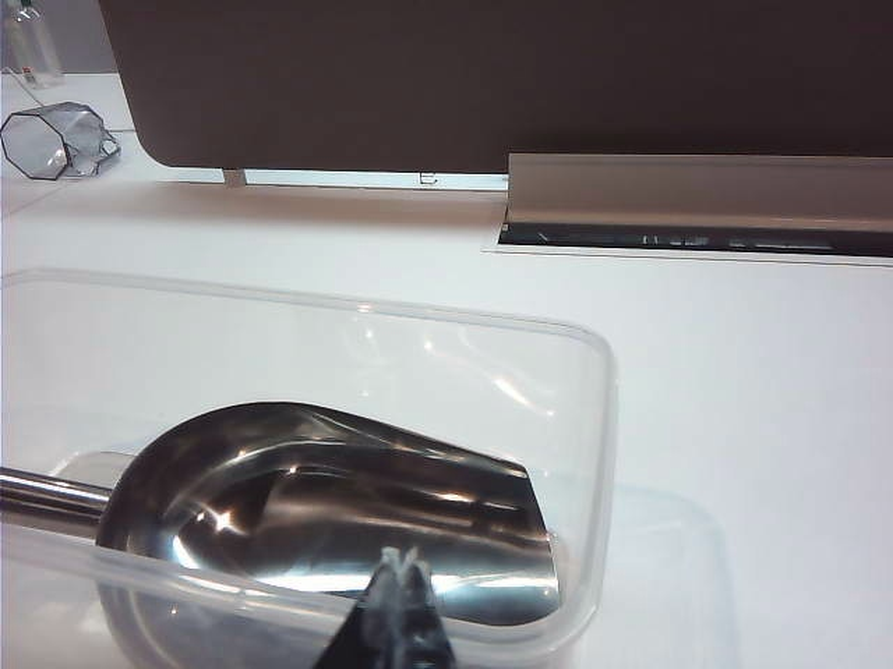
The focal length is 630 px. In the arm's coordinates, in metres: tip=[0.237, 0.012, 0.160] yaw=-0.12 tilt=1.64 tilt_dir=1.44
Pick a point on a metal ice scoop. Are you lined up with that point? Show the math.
Metal ice scoop: at (336, 509)
Spot straight below the gripper: below the image
Gap right in the image ≈ -0.048 m
Gap up in the image ≈ 0.125 m
Image right, in the arm's axes = (cos(yaw), sin(yaw)) = (cos(-0.12), sin(-0.12)) = (0.993, -0.120)
Image up, in the arm's axes = (-sin(yaw), cos(yaw)) = (0.120, 0.993)
Move = gap right · image right + gap up · image up = -0.048 · (0.993, -0.120) + 0.125 · (0.120, 0.993) = (-0.033, 0.130) m
Goal = tip + move = (0.237, 0.012) + (-0.033, 0.130) = (0.204, 0.142) m
Length of the move = √((-0.033)² + 0.130²) = 0.134 m
Lined up (within 0.02 m)? 0.134 ≥ 0.02, so no
